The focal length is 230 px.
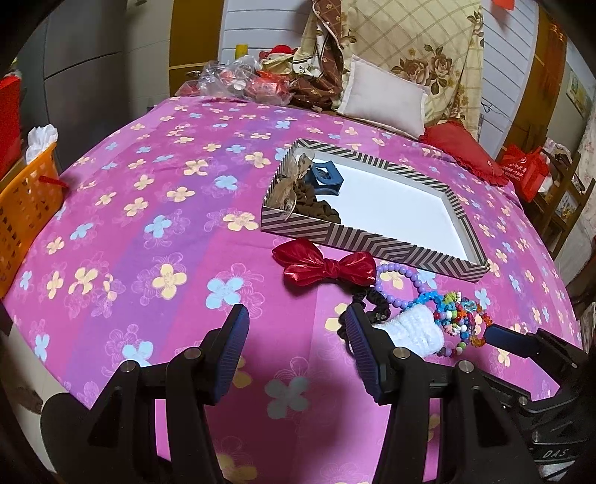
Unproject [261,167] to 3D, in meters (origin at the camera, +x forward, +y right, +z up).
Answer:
(0.372, -0.063, 0.142)

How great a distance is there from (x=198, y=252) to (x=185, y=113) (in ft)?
1.756

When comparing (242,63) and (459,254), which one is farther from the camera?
(242,63)

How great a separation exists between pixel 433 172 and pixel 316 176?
41.1 centimetres

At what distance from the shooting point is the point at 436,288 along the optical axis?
0.839 feet

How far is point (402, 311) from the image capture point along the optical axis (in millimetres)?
226

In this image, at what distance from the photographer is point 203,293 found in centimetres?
20.8

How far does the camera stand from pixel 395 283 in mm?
252

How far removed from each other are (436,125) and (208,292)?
113.4 centimetres

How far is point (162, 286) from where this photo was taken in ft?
0.669

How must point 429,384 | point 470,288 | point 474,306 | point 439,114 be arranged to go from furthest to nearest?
point 439,114 → point 470,288 → point 474,306 → point 429,384

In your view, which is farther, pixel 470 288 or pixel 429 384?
pixel 470 288

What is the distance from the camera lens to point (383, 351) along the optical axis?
3.11 inches

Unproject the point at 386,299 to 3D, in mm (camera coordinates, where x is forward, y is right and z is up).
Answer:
(231, 95, -53)

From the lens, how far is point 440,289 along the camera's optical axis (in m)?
0.255

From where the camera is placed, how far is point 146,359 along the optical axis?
153 mm

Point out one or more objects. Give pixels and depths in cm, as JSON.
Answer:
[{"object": "bedspread", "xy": [148, 223], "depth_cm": 25.5}]

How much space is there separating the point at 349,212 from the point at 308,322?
0.180 m
